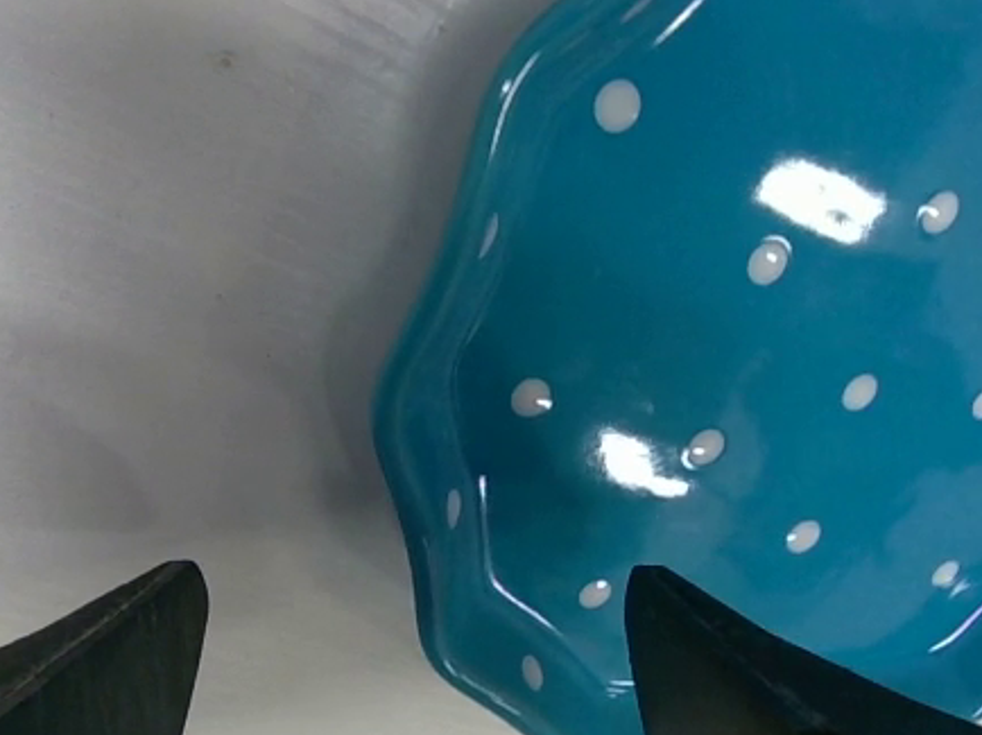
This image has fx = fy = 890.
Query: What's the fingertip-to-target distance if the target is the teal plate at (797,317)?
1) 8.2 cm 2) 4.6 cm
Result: 1
